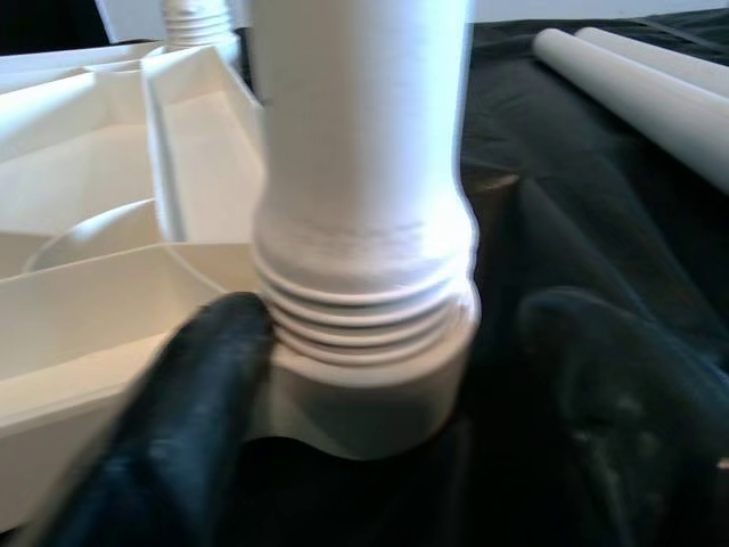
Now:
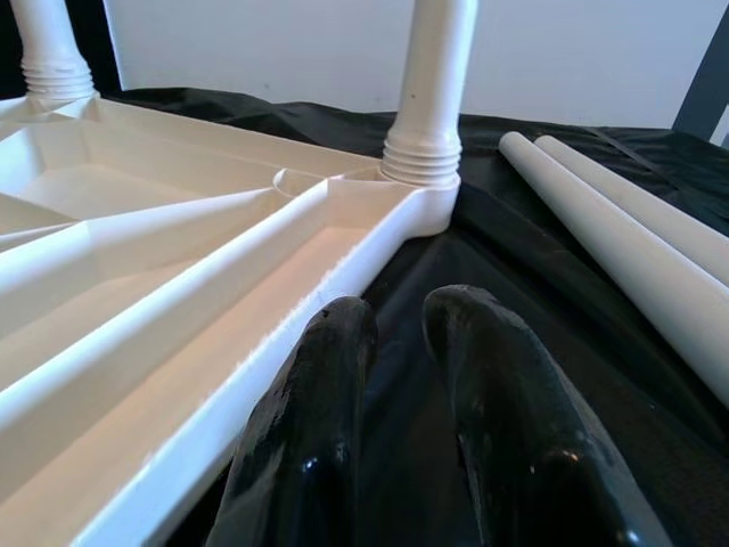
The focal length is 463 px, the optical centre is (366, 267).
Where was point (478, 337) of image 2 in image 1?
on the gripper
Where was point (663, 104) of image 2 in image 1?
out of view
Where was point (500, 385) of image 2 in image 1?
on the gripper
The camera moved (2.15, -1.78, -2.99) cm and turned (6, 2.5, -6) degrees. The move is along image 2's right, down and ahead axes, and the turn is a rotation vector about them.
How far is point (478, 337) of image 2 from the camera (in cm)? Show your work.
Match in image 1: it moves with the camera, so can't triangulate
Estimated depth ≈ 7.5 cm
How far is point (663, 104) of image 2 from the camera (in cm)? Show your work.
Match in image 1: out of view, so can't triangulate
Estimated depth ≈ 63.9 cm
